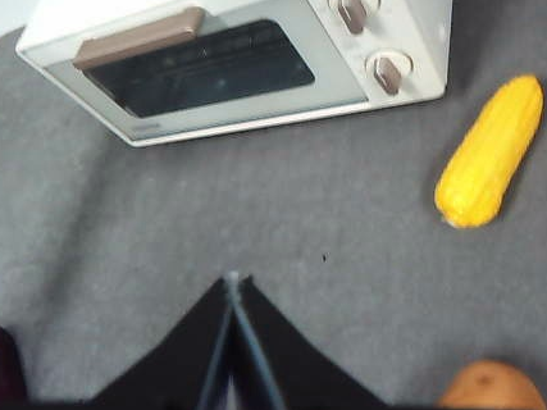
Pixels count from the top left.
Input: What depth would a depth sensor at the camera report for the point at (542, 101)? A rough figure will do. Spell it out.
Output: forty-six centimetres
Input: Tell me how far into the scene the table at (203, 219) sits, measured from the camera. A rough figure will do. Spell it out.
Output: fifty-nine centimetres
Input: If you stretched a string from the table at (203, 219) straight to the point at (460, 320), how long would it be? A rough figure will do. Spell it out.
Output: twenty-seven centimetres
